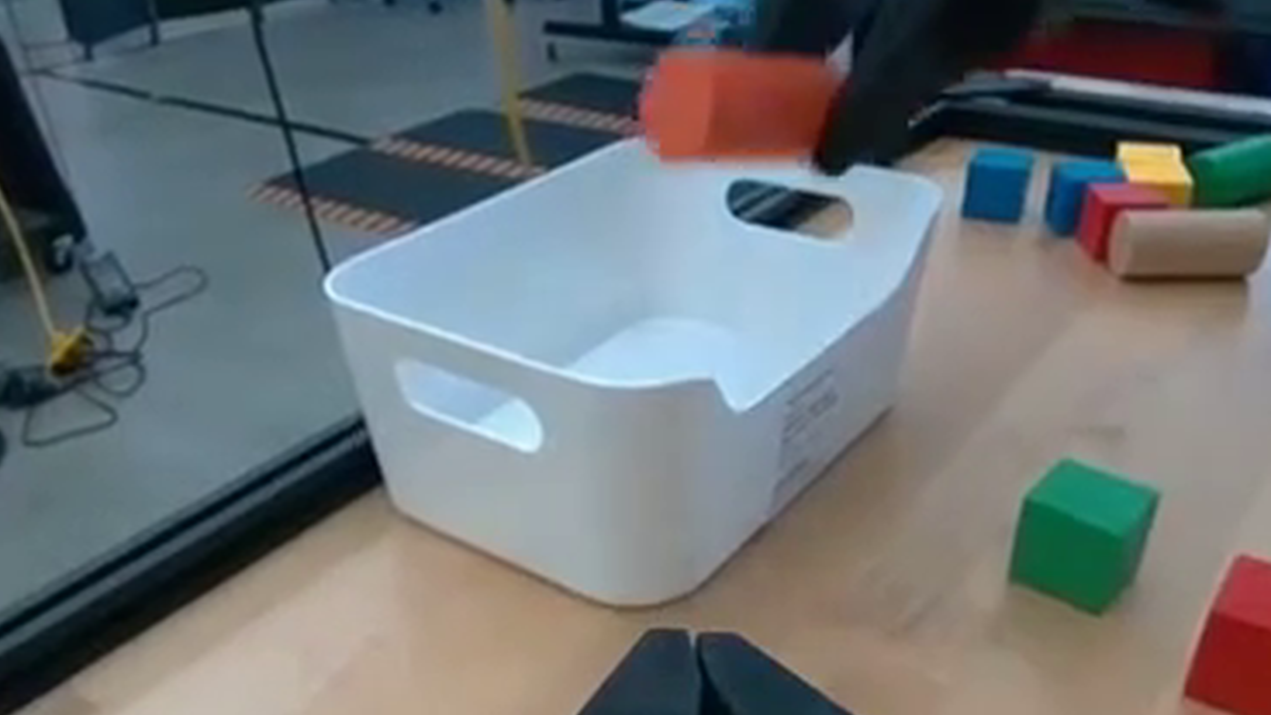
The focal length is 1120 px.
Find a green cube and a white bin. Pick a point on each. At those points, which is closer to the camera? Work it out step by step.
Green cube: at (1086, 509), depth ≈ 32.2 cm
White bin: at (626, 354), depth ≈ 47.1 cm
Comparison: 32.2 < 47.1
Answer: green cube
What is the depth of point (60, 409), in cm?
224.5
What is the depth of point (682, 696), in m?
0.09
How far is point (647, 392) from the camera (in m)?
0.29
